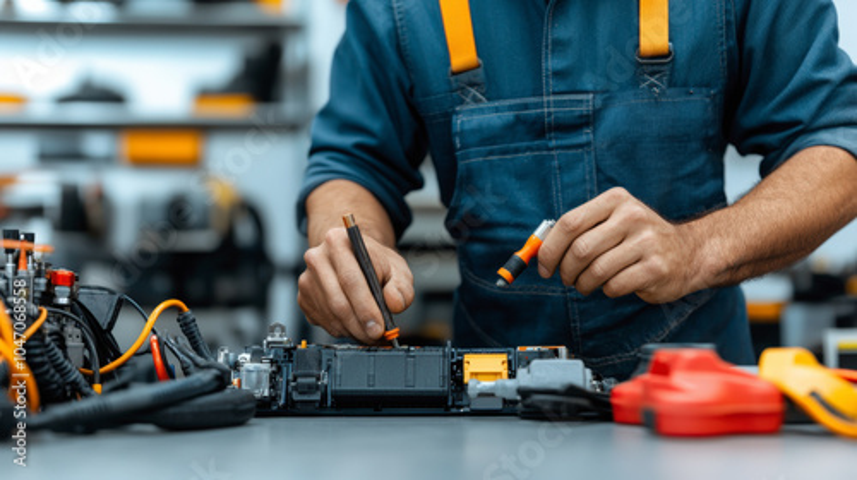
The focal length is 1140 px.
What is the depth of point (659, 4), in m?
1.409
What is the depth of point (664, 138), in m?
1.444
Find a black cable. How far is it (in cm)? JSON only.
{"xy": [124, 403], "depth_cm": 86.4}
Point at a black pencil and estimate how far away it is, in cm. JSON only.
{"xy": [371, 278], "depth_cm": 119.9}
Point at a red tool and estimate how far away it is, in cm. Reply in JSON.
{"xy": [698, 396], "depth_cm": 84.3}
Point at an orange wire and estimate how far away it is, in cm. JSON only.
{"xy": [141, 336], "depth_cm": 102.7}
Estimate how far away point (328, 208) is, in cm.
150.2
